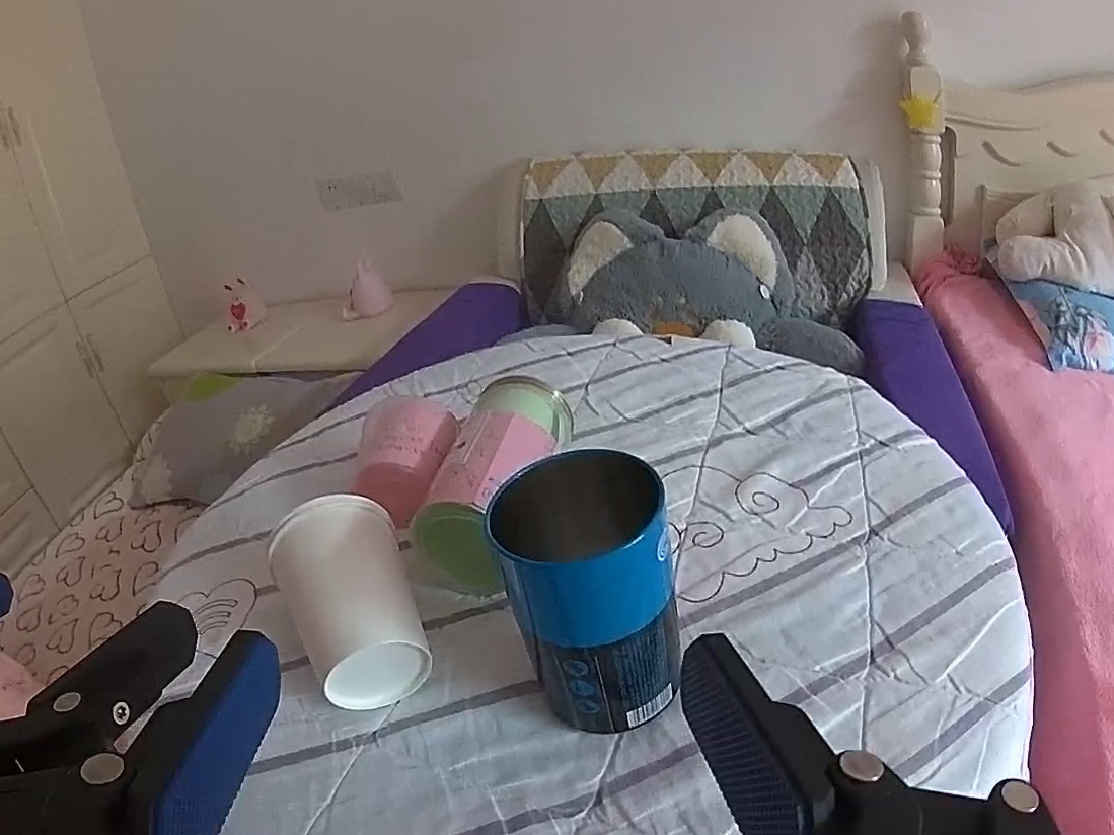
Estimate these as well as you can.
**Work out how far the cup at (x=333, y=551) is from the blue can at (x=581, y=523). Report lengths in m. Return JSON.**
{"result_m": 0.122}

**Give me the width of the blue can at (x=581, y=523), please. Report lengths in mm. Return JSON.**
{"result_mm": 59}

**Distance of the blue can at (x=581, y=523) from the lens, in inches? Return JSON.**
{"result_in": 9.6}

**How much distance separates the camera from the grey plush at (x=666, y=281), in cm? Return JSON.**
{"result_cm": 93.1}

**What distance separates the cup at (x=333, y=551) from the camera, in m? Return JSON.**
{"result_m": 0.294}

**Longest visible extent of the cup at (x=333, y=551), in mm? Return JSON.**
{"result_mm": 107}

